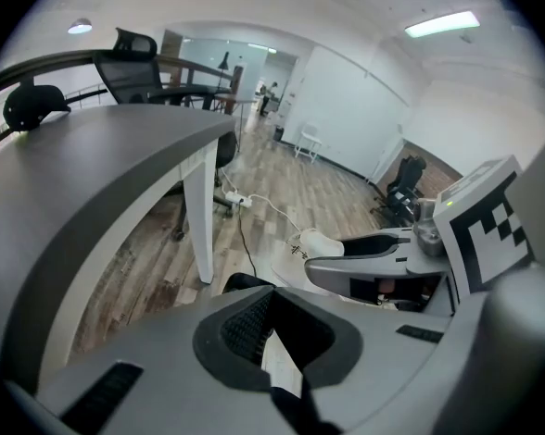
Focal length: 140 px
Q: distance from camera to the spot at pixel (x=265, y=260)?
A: 0.89 m
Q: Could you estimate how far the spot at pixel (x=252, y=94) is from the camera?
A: 3.59 m
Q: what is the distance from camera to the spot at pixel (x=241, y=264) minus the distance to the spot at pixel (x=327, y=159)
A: -2.26 m
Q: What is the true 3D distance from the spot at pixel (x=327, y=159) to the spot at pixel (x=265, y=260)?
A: 3.06 m
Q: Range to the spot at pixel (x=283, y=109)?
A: 3.27 m
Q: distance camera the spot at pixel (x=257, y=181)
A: 1.50 m
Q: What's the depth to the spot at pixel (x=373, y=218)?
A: 1.94 m
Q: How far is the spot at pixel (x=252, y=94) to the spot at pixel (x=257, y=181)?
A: 4.12 m
